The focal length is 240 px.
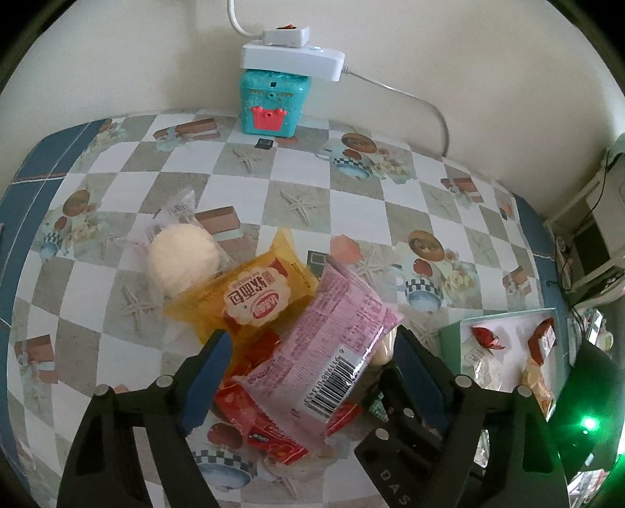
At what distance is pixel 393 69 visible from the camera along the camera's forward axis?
0.228 meters

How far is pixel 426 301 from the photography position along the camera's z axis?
0.726ft

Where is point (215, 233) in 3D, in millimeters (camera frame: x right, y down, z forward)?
(-86, -32, 203)

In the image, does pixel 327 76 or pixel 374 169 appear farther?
pixel 374 169

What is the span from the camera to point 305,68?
0.191m

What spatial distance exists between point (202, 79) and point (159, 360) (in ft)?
1.165

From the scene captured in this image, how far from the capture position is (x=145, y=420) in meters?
0.048

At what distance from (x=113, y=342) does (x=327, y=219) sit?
0.231m

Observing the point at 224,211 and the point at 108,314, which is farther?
the point at 224,211

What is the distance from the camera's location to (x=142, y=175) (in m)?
0.212

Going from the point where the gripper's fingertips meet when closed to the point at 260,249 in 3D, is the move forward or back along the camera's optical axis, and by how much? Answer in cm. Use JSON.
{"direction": "forward", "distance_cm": 7.6}

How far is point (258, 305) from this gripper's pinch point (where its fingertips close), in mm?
36

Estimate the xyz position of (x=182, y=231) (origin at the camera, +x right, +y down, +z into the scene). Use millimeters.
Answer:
(-93, -26, 154)

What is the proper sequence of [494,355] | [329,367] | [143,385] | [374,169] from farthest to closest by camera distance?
[374,169], [494,355], [143,385], [329,367]

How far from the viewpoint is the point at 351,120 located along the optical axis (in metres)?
0.315

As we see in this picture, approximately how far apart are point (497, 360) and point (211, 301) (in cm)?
30.6

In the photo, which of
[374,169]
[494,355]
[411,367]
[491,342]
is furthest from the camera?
[374,169]

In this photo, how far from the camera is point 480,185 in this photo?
34.1 cm

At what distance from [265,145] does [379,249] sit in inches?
7.34

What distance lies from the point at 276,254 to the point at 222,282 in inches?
1.57

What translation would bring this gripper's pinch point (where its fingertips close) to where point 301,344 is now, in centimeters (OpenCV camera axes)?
(-0.5, 0.4, -1.3)

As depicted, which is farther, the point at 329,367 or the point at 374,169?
the point at 374,169

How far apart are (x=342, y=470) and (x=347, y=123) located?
1.398 feet

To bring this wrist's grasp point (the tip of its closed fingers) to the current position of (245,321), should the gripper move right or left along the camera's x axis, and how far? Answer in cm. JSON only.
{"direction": "left", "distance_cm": 3.8}

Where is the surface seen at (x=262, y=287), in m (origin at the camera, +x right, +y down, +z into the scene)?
(-0.030, 0.012, 0.145)

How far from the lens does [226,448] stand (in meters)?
0.133

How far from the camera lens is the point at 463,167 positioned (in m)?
0.348
